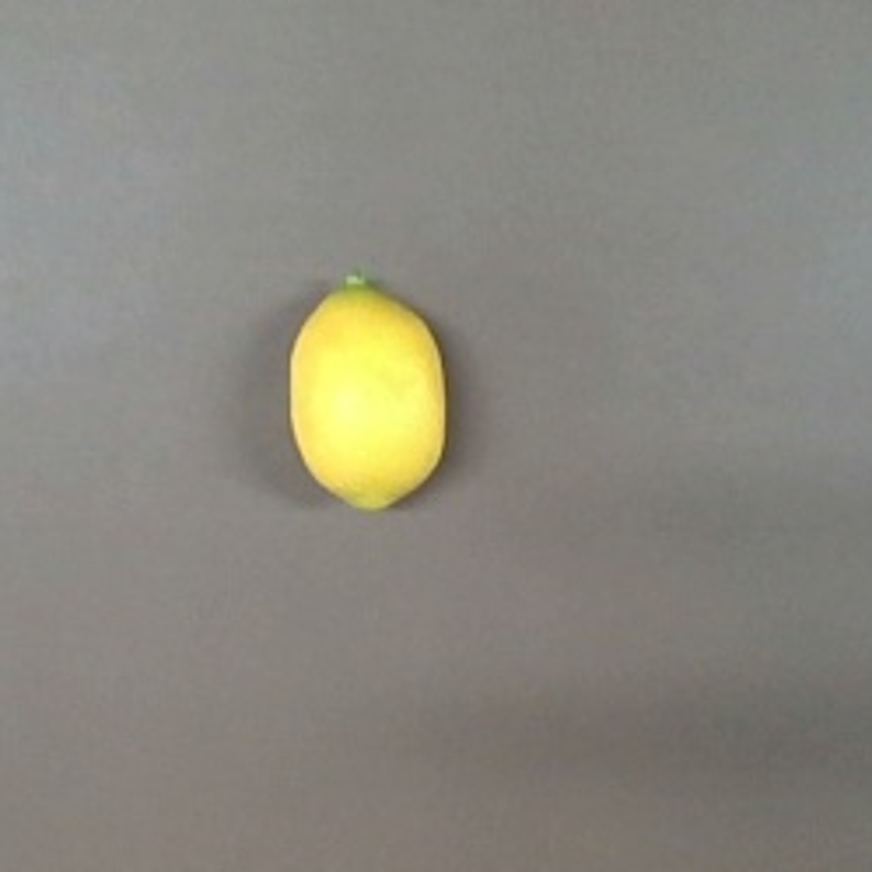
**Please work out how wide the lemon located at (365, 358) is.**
5.9 cm

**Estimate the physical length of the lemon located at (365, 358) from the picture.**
9.3 cm

